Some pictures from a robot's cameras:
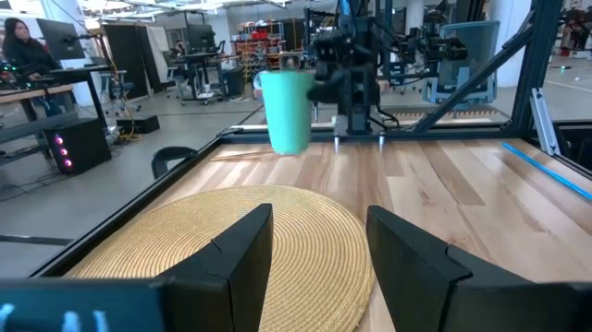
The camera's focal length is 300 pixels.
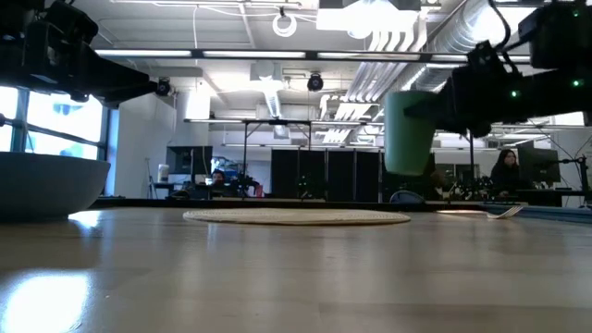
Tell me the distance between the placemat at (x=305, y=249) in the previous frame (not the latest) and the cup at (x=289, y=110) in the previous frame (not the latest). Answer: 20.0 centimetres.
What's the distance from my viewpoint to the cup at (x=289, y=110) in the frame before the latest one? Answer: 44.0 centimetres.
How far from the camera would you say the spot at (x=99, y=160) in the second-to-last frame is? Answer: 316.0 centimetres.
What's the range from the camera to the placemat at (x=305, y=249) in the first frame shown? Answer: 36.8 centimetres.
